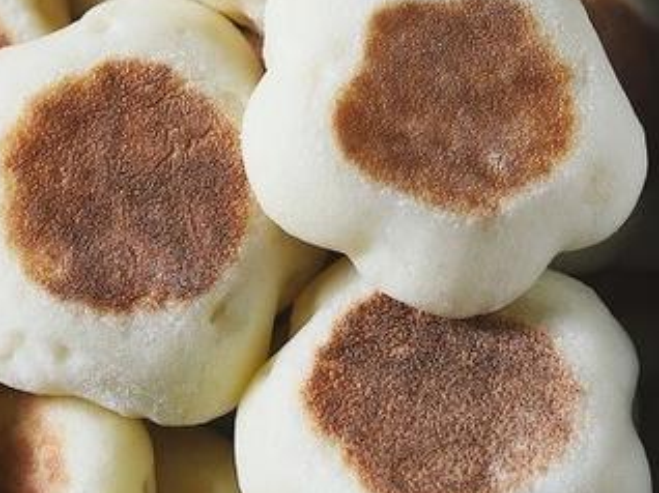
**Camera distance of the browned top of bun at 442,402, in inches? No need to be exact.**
15 in, roughly.

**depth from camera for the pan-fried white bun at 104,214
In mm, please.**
The depth is 395 mm.

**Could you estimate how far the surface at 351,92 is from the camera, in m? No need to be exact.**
About 0.39 m from the camera.

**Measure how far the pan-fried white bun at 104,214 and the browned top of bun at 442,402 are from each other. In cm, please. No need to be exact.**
5 cm or so.

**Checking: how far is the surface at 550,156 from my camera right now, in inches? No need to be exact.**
Close to 15 in.

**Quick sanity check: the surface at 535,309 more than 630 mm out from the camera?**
No.

